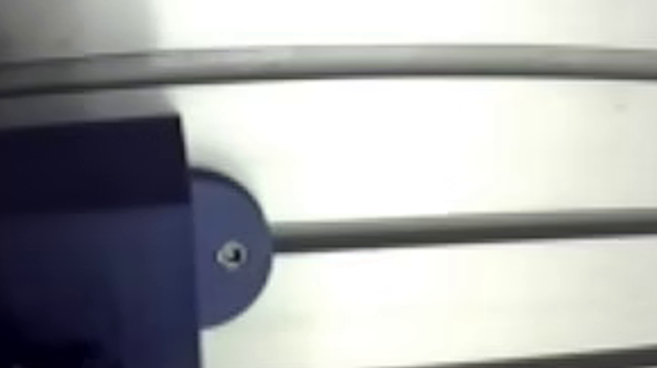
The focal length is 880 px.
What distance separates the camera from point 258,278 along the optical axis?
23.5 centimetres

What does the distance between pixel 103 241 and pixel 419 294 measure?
121mm

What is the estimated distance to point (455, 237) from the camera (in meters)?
0.26

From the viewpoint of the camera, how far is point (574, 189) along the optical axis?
256 mm

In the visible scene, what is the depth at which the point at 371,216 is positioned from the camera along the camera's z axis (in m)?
0.25

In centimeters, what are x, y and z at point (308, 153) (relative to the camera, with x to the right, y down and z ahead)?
(-0.6, -0.8, 23.8)

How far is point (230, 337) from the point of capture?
0.25 m

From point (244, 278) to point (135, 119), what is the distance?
2.03 inches

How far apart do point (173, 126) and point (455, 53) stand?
0.270ft

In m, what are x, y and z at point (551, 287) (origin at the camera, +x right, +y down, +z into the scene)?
(0.070, 0.031, 0.267)

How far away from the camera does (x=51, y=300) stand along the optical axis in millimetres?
164

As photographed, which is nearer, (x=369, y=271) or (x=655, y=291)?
(x=369, y=271)

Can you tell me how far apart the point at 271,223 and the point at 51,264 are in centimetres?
9.4

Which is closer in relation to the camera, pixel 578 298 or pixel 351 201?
pixel 351 201

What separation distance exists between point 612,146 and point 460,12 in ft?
0.21

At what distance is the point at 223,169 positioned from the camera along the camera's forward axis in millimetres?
235

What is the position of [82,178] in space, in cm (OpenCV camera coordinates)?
(-5.2, -0.2, 18.0)

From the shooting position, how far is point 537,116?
0.25m

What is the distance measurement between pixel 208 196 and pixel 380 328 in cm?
7.0

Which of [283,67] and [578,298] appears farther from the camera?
[578,298]

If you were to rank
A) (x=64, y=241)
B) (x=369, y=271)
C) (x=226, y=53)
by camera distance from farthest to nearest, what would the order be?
(x=369, y=271)
(x=226, y=53)
(x=64, y=241)

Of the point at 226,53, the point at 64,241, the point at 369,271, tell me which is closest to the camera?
the point at 64,241

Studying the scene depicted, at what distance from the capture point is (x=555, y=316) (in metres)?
0.27
